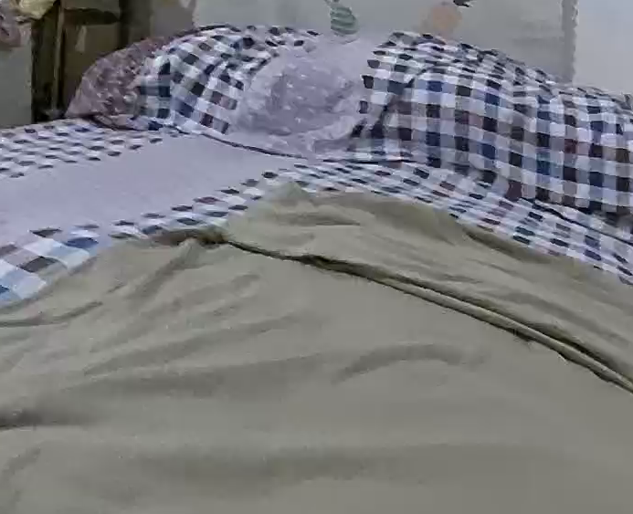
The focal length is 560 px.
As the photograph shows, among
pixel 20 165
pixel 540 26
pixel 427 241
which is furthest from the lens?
pixel 540 26

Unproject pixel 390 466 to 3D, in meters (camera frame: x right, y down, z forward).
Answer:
(0.036, 0.094, 0.244)

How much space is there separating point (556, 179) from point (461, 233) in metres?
0.389

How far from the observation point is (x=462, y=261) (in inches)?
21.46

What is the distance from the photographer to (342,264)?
1.603ft

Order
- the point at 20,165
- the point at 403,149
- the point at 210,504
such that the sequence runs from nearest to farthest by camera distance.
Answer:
the point at 210,504, the point at 20,165, the point at 403,149

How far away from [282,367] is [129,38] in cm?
159.2

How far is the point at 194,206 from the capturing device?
0.639 meters

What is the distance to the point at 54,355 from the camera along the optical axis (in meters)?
0.289

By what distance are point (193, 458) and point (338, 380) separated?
10.0 cm

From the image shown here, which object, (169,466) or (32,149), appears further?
(32,149)

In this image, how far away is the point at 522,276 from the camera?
0.545 metres

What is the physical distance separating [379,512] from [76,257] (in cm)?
30.2

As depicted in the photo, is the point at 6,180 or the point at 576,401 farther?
the point at 6,180

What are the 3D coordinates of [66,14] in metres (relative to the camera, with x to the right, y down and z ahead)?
(-0.650, -0.733, 1.385)

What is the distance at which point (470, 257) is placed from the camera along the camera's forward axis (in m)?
0.572

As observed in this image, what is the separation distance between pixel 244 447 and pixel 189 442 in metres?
0.025

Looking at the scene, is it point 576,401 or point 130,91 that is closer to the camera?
point 576,401

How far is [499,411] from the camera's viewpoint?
0.312m

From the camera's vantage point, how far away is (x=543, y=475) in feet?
0.856

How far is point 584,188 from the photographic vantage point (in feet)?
2.896

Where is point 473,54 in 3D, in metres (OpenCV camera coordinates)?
(0.331, -0.432, 1.088)

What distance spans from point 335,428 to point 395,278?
22.7cm
